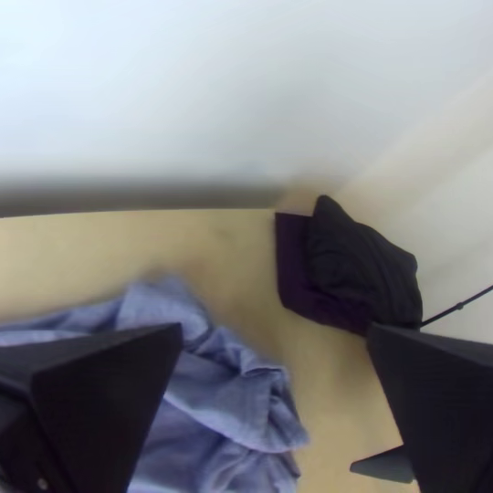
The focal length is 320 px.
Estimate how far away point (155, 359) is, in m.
0.086
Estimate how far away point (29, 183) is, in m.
0.327
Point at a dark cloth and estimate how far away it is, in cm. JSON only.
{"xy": [346, 273], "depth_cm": 42.2}
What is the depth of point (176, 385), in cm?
25.2
